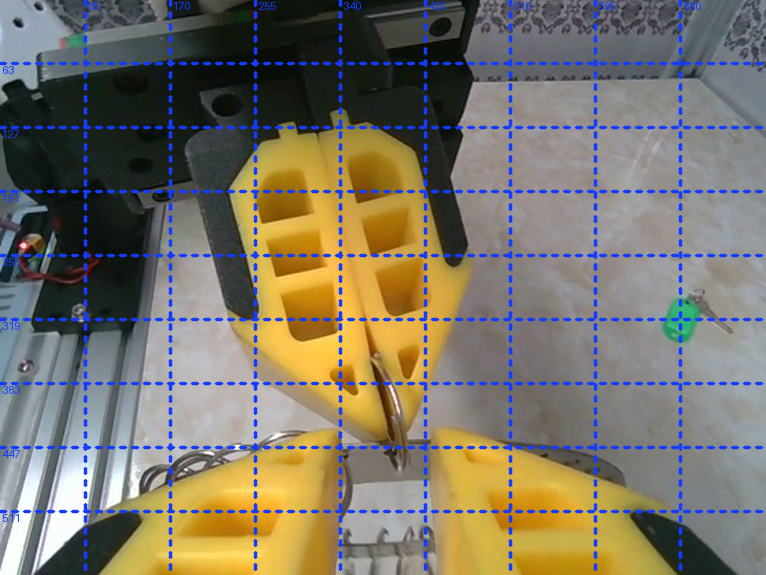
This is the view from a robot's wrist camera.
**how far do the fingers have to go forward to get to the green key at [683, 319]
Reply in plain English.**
The axial distance from the jaws to the green key at [683, 319] is 30.8 cm.

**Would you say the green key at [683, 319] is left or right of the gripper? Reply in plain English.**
Aligning the TCP with the green key at [683, 319] requires a shift to the right.

